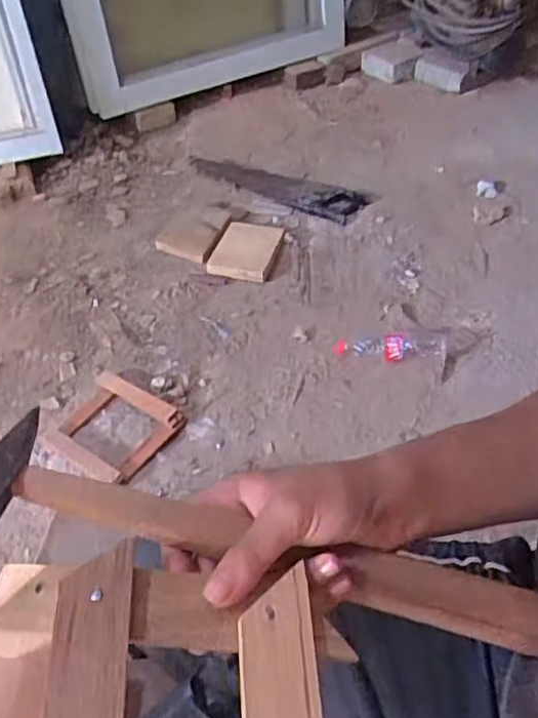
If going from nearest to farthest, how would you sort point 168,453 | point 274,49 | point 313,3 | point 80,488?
point 80,488, point 168,453, point 313,3, point 274,49

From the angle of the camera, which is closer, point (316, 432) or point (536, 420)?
point (536, 420)

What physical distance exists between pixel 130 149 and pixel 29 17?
1.641 feet

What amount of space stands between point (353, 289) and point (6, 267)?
0.928 metres

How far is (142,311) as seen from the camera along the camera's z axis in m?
1.576

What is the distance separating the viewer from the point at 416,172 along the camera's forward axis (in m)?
1.766

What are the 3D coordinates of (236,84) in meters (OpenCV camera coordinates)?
(-0.106, -0.882, 2.101)

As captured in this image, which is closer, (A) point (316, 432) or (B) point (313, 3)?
(A) point (316, 432)

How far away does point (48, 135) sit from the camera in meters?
2.079

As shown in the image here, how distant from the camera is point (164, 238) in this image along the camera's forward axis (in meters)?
1.726

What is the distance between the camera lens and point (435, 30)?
1.909 meters

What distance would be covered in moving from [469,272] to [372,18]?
0.962 m

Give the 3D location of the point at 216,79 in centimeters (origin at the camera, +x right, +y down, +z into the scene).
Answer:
(-16.6, -88.3, 206.2)

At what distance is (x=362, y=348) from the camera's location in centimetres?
138.8

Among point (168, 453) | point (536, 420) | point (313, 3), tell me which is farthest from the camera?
point (313, 3)

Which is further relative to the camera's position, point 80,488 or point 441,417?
point 441,417

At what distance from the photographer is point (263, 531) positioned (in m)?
0.334

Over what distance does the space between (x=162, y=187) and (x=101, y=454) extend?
936 mm

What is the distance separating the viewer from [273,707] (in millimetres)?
288

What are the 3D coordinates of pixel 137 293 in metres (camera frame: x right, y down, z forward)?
(-0.329, -0.163, 1.616)

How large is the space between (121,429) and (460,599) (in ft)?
3.463

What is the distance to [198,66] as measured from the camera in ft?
6.429

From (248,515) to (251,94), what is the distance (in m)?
1.987
